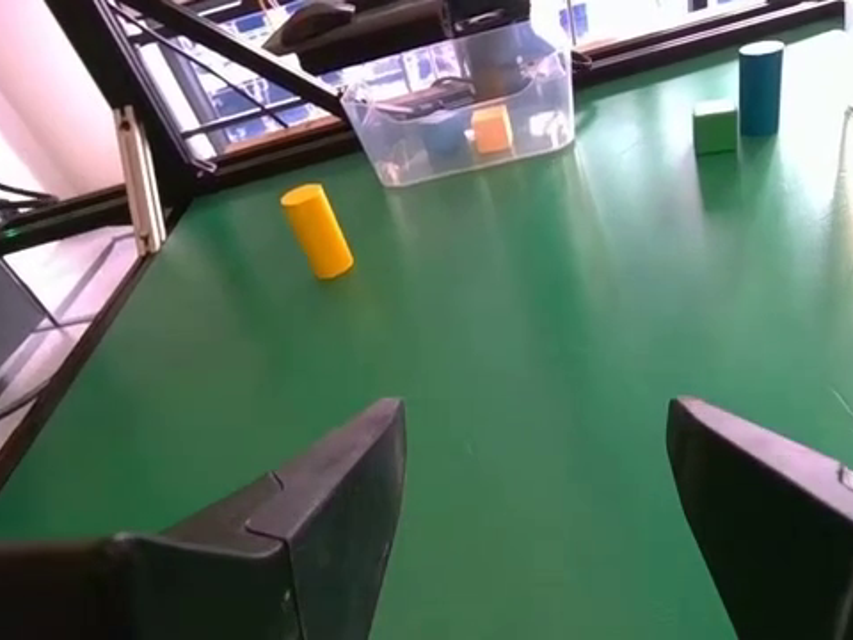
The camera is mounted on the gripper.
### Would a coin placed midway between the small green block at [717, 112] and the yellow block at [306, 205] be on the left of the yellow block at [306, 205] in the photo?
no

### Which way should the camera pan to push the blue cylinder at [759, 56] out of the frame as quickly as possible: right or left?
left

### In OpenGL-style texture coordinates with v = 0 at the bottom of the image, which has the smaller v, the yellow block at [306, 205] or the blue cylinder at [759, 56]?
the yellow block

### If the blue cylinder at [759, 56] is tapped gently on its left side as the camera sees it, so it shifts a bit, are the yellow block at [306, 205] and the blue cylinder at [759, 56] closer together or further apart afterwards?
further apart

